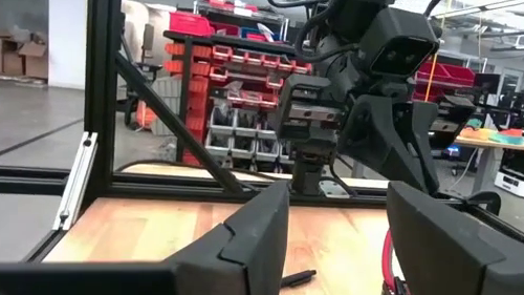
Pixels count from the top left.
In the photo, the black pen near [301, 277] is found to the left of the gripper.
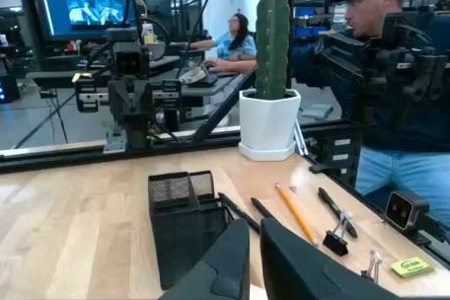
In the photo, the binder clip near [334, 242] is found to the right of the gripper.
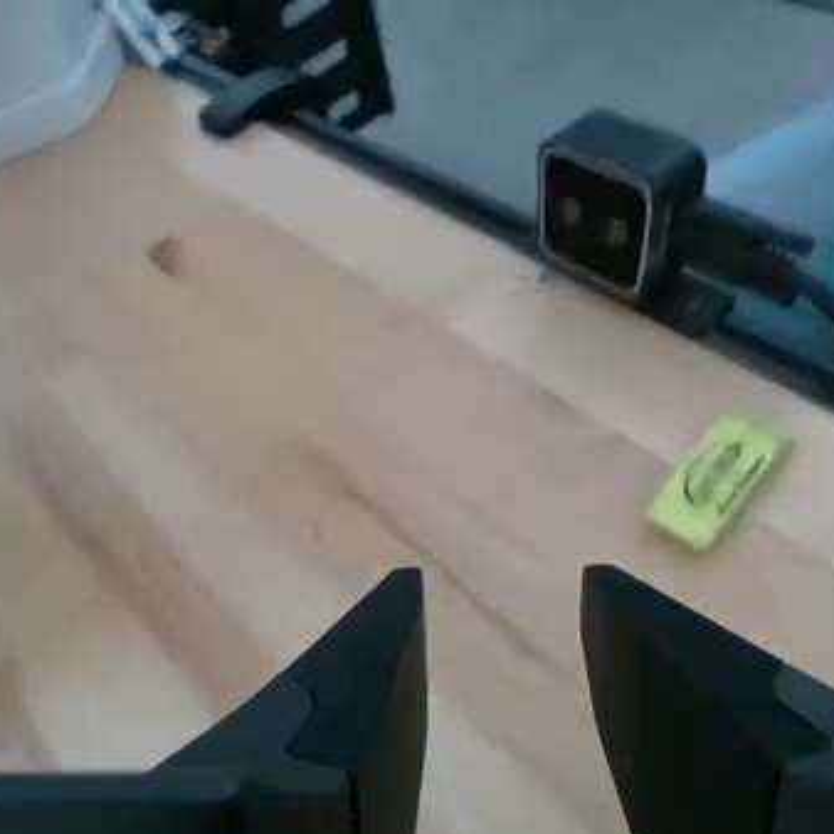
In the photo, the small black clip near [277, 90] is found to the left of the gripper.
